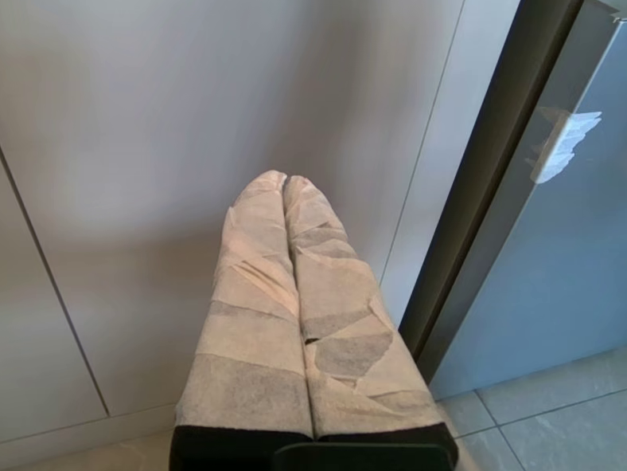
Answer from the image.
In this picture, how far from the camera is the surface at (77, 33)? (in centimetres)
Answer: 39.4 centimetres
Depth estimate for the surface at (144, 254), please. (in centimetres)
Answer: 59.8 centimetres
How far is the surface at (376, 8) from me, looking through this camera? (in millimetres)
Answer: 492 millimetres
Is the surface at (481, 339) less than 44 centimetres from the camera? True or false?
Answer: False
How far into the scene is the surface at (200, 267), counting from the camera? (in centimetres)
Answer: 65.2 centimetres
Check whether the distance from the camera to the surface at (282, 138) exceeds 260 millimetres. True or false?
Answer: True
